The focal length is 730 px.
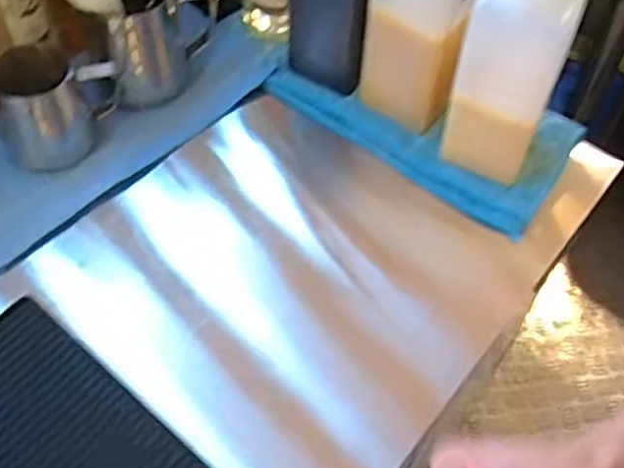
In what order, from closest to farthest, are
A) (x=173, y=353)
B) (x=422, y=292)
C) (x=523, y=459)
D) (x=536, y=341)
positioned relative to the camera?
(x=523, y=459) < (x=422, y=292) < (x=173, y=353) < (x=536, y=341)

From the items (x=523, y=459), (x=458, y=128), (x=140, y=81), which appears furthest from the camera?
(x=140, y=81)

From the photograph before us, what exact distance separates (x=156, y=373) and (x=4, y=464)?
2.381ft

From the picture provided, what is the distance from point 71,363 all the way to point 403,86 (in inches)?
14.14

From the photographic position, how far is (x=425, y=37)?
0.599 meters

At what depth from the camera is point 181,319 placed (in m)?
1.350

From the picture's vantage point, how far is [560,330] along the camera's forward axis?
4.799 ft

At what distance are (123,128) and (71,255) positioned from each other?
592mm

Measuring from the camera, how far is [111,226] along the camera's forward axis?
136.8cm

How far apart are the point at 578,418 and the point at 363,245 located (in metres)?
0.699

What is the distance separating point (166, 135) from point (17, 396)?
10.58 inches

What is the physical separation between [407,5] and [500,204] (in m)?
0.200

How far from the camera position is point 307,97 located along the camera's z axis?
0.715m

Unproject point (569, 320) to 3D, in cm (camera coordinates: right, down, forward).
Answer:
(52.4, 17.0, 147.3)

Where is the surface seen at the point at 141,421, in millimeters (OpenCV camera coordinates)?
(-121, 131, 548)

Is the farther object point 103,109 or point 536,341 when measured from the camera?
point 536,341

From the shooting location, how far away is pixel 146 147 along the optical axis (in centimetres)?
69.5

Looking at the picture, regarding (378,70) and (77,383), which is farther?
(378,70)

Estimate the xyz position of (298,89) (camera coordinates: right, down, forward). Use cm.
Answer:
(-1.3, -14.6, 71.8)

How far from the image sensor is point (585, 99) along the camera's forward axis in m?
1.291

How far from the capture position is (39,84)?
0.664 m

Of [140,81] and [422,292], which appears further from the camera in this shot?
[422,292]

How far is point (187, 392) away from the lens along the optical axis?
1282 mm
